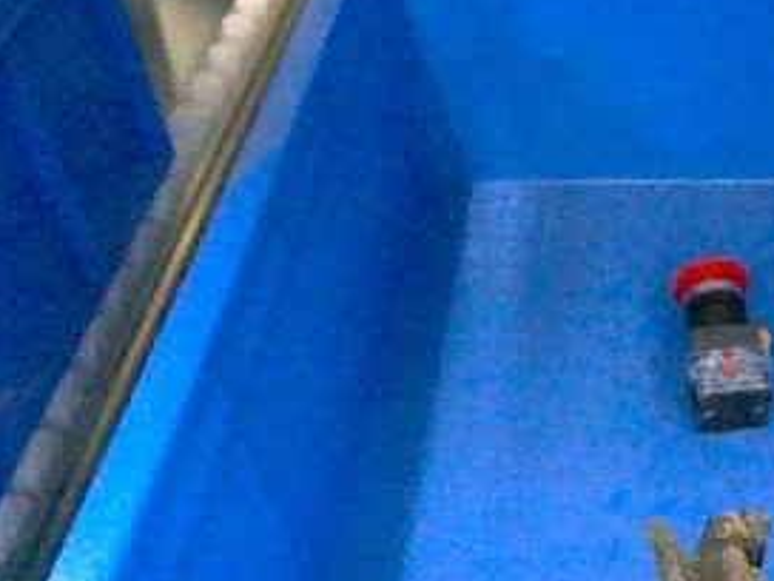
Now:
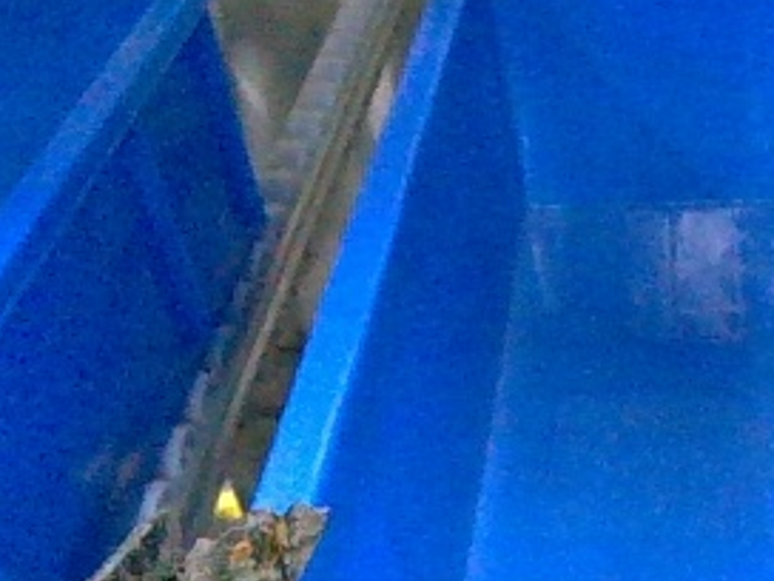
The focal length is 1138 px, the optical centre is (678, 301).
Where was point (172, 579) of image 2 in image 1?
on the gripper
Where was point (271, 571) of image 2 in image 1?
on the gripper
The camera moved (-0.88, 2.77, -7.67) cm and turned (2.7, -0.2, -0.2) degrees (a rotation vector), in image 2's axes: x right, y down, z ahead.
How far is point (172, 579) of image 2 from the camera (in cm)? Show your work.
In image 1: it moves with the camera, so can't triangulate
Estimated depth ≈ 8.8 cm
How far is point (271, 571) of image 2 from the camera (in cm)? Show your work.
In image 1: it moves with the camera, so can't triangulate
Estimated depth ≈ 9.4 cm
